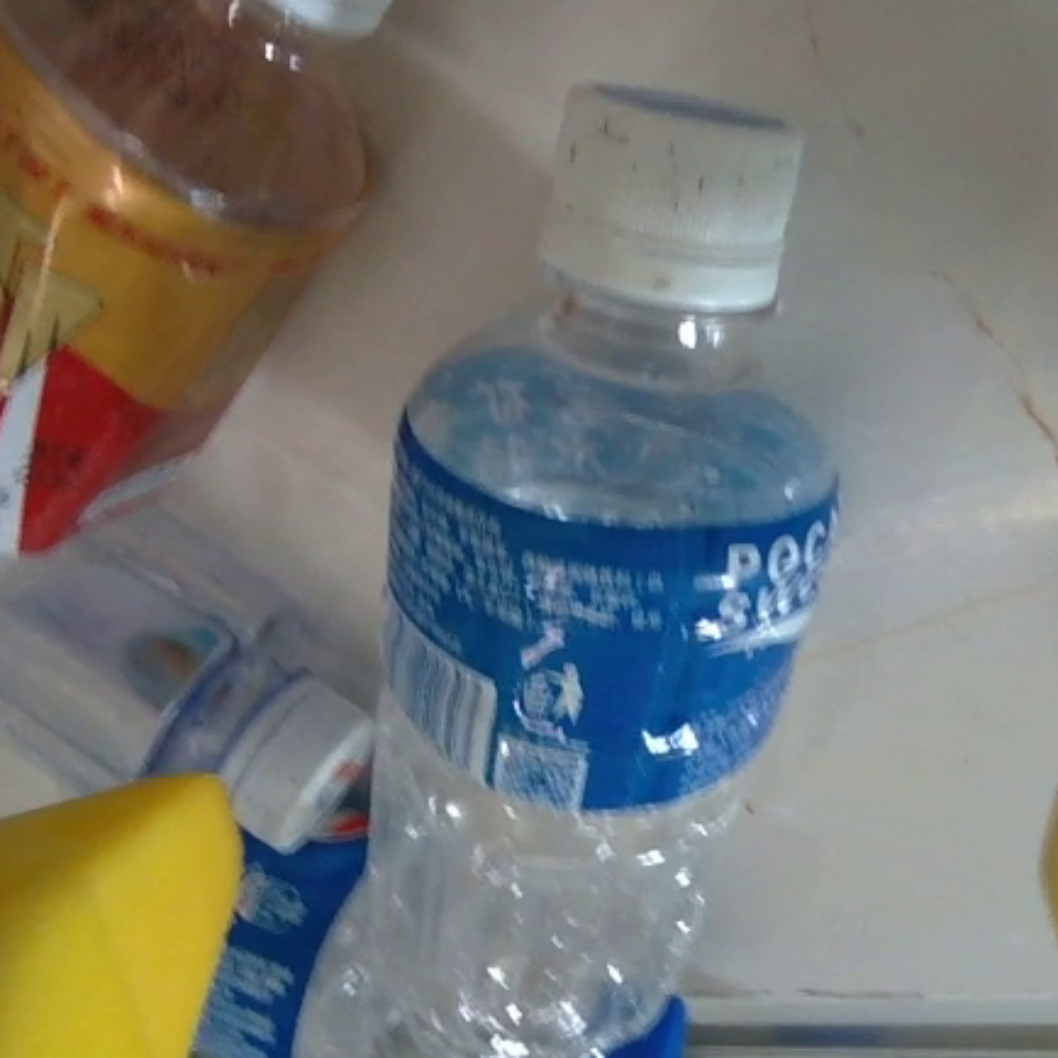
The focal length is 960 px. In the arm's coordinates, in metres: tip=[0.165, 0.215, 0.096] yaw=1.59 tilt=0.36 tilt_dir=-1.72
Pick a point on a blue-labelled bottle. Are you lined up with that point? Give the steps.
Blue-labelled bottle: at (600, 610)
Going straight down, the gripper lands at: (727, 666)
Offset right in the picture ≈ -0.013 m
Offset up in the picture ≈ 0.010 m
Picture right, in the arm's axes = (cos(yaw), sin(yaw)) = (cos(1.59), sin(1.59)) = (-0.019, 1.000)
Picture up, in the arm's axes = (-sin(yaw), cos(yaw)) = (-1.000, -0.019)
Move = offset right * picture right + offset up * picture up = -0.013 * (-0.019, 1.000) + 0.010 * (-1.000, -0.019) = (-0.010, -0.013) m
Goal = tip + move = (0.165, 0.215) + (-0.010, -0.013) = (0.155, 0.202) m
Distance to move = sqrt((-0.010)^2 + (-0.013)^2) = 0.016 m
Lined up (within 0.02 m)? 0.016 < 0.02, so yes
